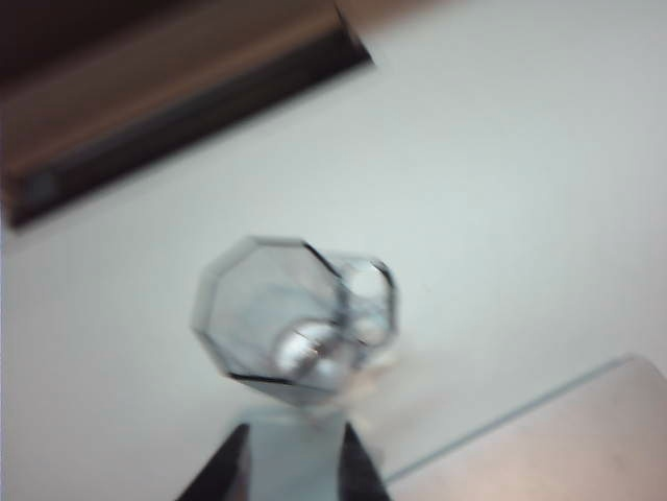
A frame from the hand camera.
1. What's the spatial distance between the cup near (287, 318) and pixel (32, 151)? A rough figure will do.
Approximately 333 millimeters.
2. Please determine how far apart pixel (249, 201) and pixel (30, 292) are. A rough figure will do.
Approximately 200 millimeters.
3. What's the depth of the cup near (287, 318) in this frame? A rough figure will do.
Approximately 355 millimeters.
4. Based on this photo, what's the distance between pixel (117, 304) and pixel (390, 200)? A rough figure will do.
Approximately 237 millimeters.
